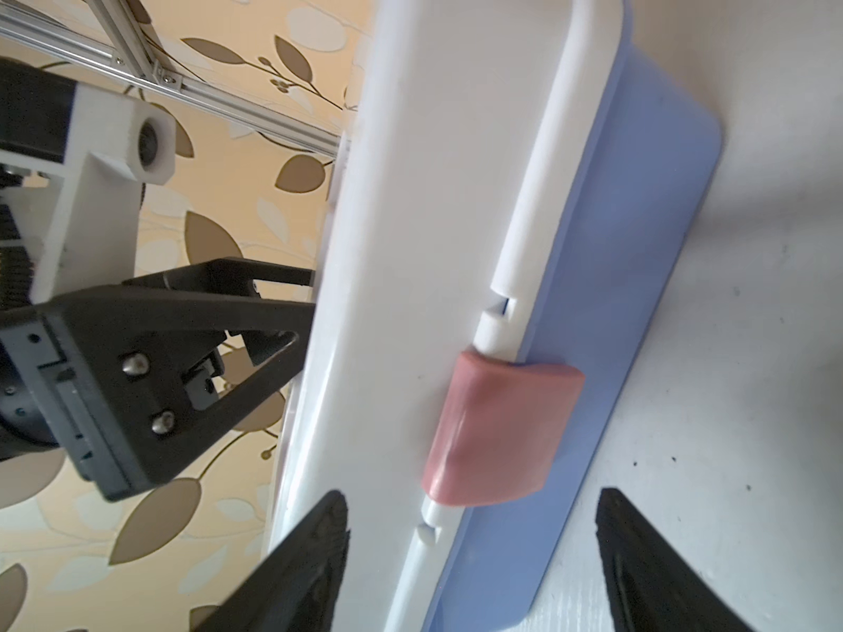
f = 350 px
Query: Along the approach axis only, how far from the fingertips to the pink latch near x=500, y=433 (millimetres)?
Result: 28
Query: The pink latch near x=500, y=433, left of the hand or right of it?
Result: right
